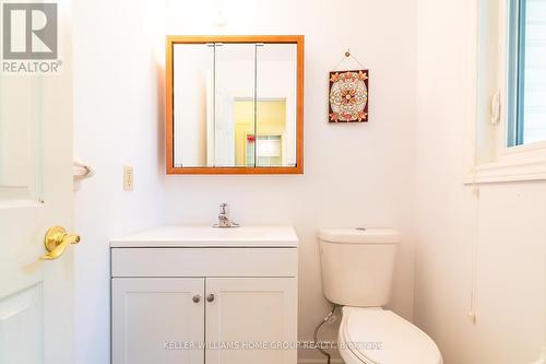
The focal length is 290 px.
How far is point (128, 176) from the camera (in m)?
1.245
